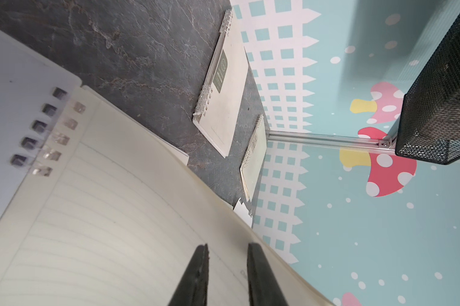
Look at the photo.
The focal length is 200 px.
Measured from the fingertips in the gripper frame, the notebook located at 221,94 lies 0.2 inches left, 0.0 inches up and 11.1 inches forward.
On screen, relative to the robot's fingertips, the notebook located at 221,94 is higher.
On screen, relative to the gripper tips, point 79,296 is lower.
